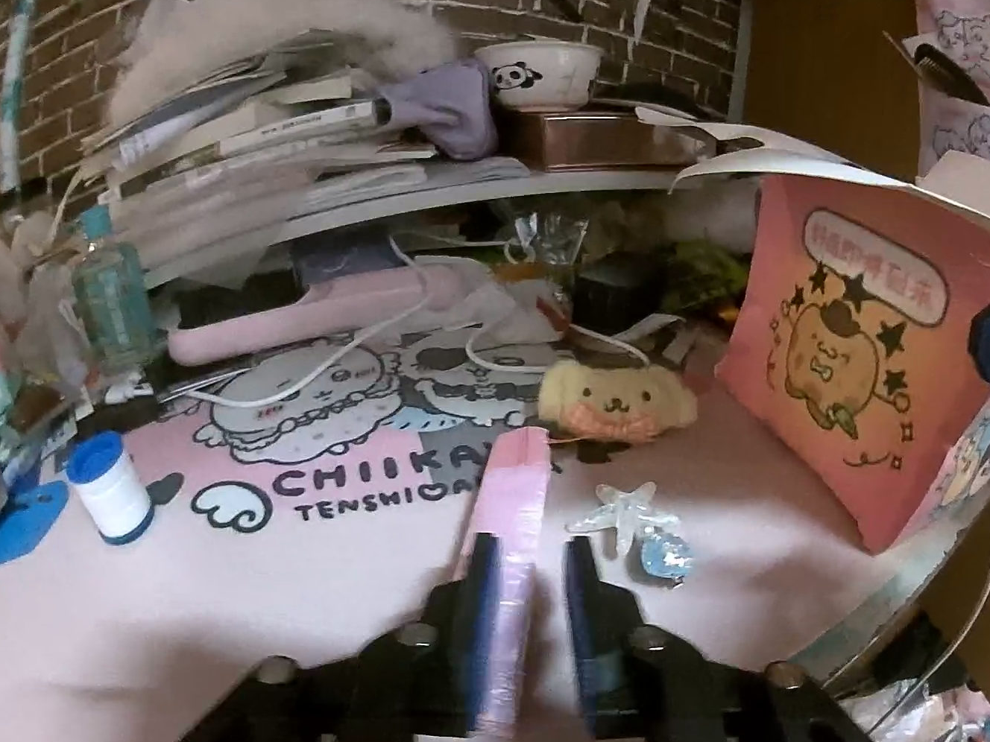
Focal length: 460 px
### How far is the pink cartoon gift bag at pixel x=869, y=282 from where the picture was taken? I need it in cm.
13.6

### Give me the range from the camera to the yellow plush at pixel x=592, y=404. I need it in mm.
191

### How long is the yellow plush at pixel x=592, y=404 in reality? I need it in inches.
2.8

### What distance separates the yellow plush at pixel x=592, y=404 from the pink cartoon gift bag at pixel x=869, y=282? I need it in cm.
13.0

